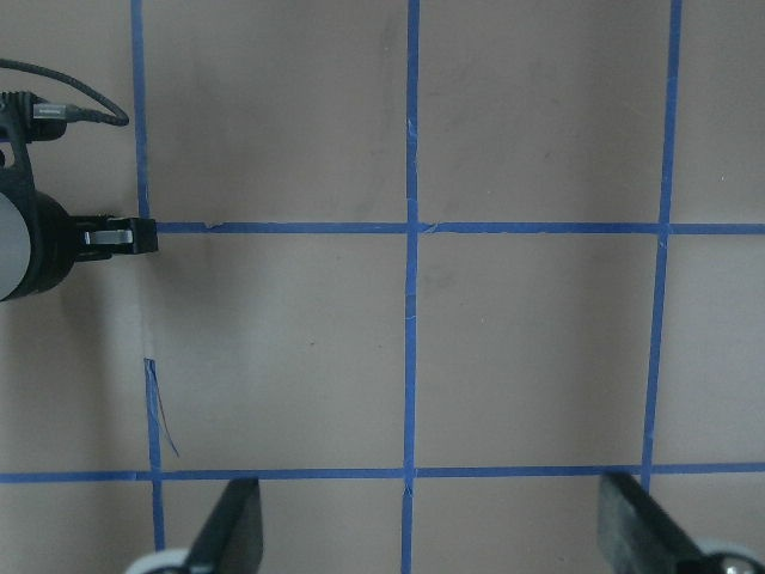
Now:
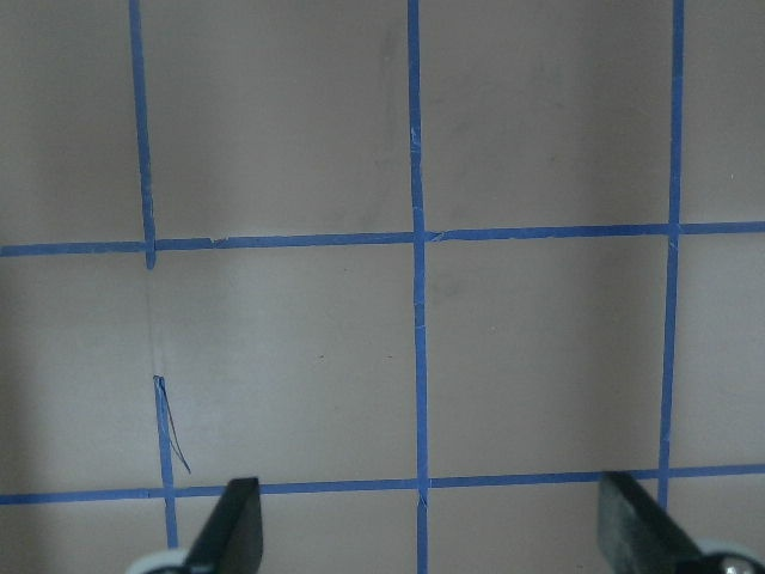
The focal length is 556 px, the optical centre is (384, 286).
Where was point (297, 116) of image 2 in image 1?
[294, 104]
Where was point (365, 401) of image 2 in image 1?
[354, 389]
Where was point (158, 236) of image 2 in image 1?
[152, 219]
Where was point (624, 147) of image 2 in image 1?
[618, 146]
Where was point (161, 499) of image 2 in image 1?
[149, 481]
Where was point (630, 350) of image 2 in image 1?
[617, 347]
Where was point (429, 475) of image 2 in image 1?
[415, 465]
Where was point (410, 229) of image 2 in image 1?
[404, 219]
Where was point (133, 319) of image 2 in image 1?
[125, 301]
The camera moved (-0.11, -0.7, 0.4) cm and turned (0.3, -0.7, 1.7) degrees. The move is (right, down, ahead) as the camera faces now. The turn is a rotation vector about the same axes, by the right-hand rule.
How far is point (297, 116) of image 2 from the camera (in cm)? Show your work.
Match in image 1: (294, 104)
Lens distortion: small
With the camera's turn undone = (294, 104) rotated by (-0.3, 0.7, -1.7) degrees = (296, 110)
Parallax in y = 110 - 116 = -6 px, too small to triangulate
Depth ≈ 49.9 cm
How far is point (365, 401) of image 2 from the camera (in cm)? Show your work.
Match in image 1: (354, 389)
Lens distortion: small
With the camera's turn undone = (354, 389) rotated by (-0.3, 0.7, -1.7) degrees = (364, 393)
Parallax in y = 393 - 401 = -8 px, too small to triangulate
Depth ≈ 53.5 cm
